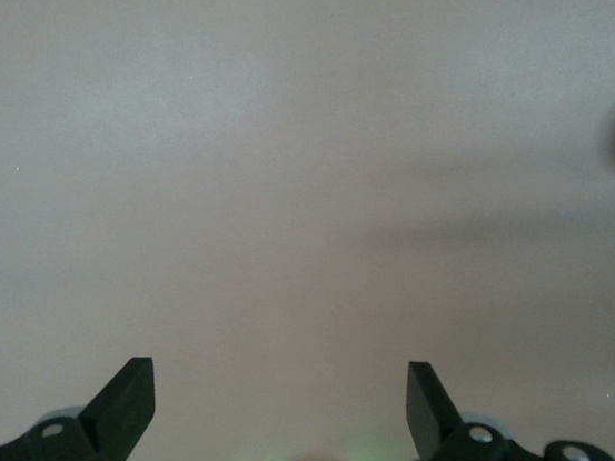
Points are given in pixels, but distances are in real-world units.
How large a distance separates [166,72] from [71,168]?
0.20 m

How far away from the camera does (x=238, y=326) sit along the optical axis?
0.66 m

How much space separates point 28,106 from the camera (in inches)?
23.37

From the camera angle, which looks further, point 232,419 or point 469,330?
point 232,419

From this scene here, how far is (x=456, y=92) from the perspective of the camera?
57.9 centimetres

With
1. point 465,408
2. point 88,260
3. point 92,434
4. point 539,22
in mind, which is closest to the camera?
point 92,434

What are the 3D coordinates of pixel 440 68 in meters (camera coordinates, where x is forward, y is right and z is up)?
(0.572, 0.179, 0.218)

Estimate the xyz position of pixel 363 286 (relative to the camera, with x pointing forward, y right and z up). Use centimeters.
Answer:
(64.4, 8.3, -8.3)

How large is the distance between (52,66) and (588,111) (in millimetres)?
735

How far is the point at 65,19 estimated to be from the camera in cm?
56.7

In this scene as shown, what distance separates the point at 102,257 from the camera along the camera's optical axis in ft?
2.11

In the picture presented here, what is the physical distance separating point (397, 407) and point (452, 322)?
16.4 centimetres

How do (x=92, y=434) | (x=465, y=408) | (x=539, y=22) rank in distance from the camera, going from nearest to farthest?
(x=92, y=434) → (x=539, y=22) → (x=465, y=408)

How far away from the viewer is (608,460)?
97 millimetres

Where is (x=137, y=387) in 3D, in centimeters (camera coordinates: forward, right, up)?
(14.0, -5.5, -5.1)

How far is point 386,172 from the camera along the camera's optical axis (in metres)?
0.60

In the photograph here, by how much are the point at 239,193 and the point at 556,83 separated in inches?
18.07

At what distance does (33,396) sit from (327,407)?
47.6cm

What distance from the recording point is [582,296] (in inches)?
25.22

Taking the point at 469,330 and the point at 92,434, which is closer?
the point at 92,434

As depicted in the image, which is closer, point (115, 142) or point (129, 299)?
point (115, 142)

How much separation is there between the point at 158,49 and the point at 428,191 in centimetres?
41.9

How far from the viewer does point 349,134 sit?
595mm
